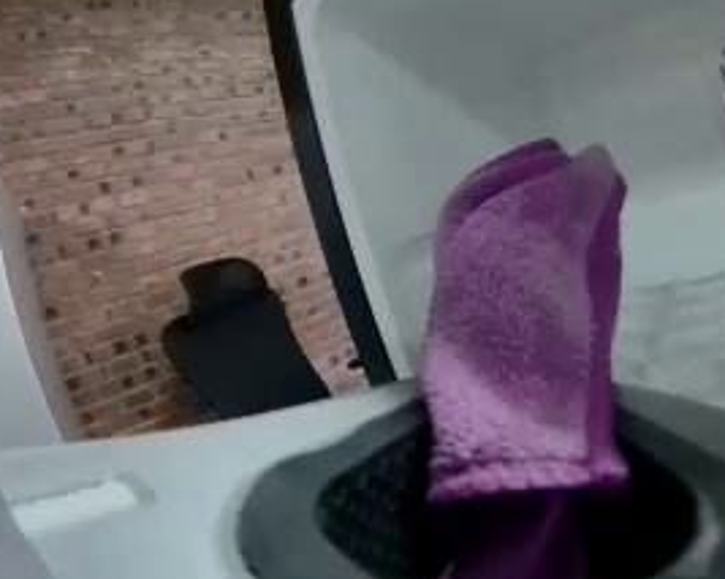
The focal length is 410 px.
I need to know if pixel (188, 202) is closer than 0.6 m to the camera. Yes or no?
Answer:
No.
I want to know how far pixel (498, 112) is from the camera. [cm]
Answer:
22 cm.
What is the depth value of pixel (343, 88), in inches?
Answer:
6 in.
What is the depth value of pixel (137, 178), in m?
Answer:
1.40 m.
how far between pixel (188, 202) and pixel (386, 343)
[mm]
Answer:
1488 mm.
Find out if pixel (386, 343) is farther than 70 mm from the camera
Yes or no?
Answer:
Yes.
